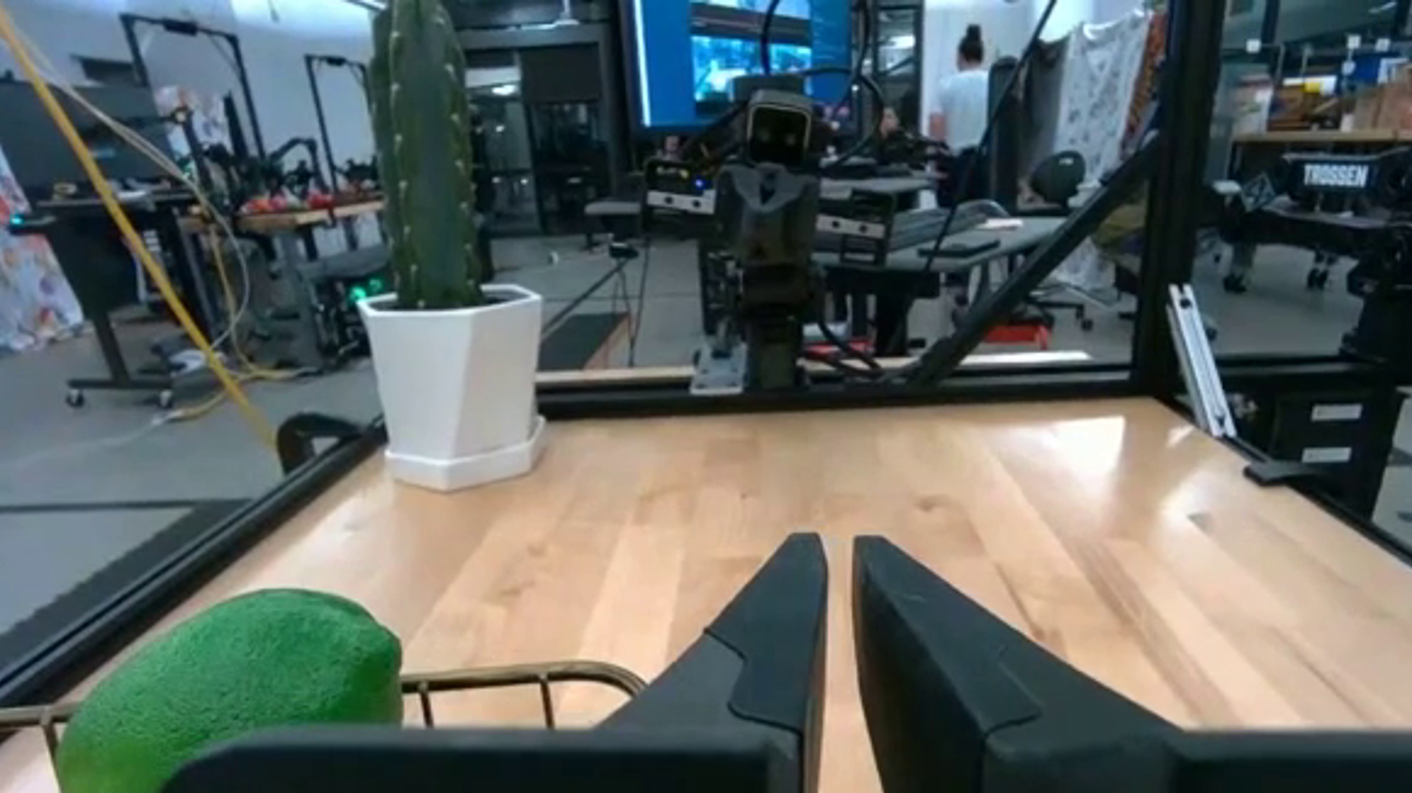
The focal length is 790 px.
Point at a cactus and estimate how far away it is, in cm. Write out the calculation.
Position in the image: (417, 64)
Endpoints: (381, 158), (470, 150)
Apparent size = sqrt((470 - 381)^2 + (158 - 150)^2) = 89 px
Real size: about 6.1 cm
Depth = focal length * real size / apparent size = 790 * 6.1 / 89 = 54.1 cm
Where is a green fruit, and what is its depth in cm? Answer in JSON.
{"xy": [281, 660], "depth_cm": 14.7}
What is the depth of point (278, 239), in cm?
470.0
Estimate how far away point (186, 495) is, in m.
2.94
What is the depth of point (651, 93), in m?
1.40
